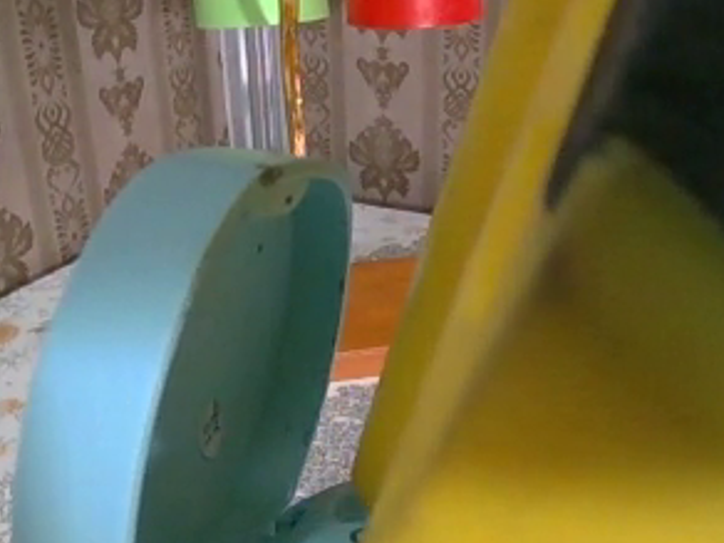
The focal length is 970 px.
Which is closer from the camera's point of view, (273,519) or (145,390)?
(145,390)

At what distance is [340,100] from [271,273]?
765 mm

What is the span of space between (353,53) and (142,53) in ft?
0.569

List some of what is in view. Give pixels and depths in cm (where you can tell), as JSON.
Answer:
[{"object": "cup stand", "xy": [288, 13], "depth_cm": 50.3}, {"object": "blue case", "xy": [169, 407]}]

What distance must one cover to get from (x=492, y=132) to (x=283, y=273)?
26 mm

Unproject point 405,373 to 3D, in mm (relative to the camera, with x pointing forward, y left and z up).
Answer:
(80, -4, -9)

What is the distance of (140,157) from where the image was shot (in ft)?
2.532

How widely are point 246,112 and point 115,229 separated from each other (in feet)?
2.654

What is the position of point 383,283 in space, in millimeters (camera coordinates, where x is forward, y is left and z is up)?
(609, -14, -8)

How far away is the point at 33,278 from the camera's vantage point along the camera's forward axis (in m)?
0.692

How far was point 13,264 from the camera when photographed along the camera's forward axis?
0.674 metres

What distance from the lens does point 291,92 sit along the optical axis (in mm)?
544

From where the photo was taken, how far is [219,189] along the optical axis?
2.66 inches

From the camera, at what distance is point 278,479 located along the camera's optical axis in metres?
0.097

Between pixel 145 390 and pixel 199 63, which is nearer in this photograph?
pixel 145 390

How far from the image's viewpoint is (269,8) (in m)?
0.576

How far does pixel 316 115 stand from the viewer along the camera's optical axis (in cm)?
86.0

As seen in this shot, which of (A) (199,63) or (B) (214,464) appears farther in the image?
(A) (199,63)
